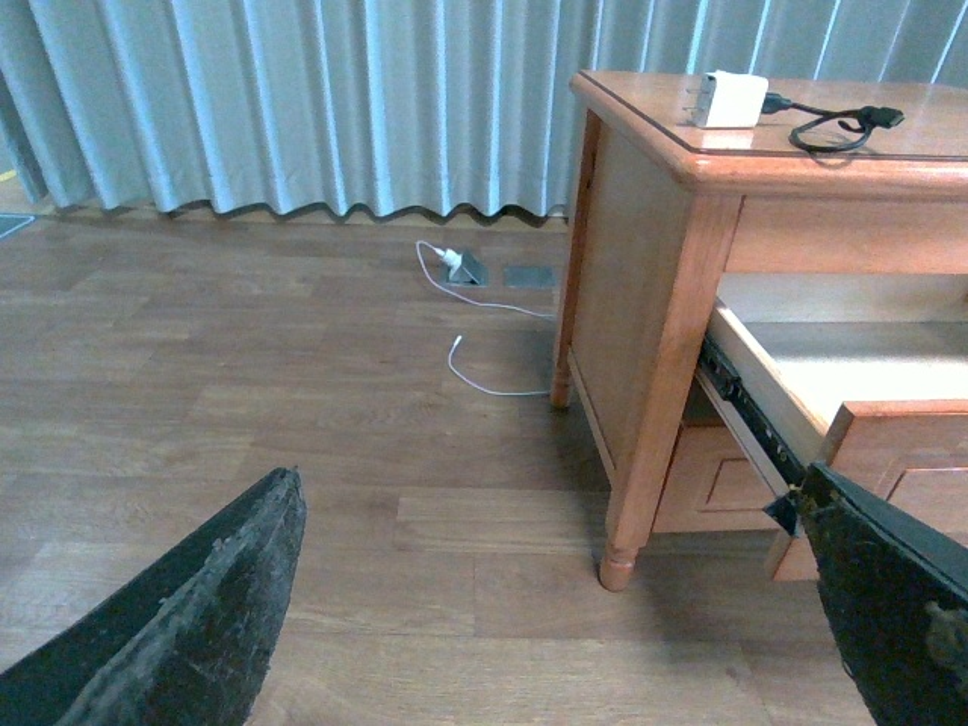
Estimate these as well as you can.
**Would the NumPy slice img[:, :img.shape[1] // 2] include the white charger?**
no

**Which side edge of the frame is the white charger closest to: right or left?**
right

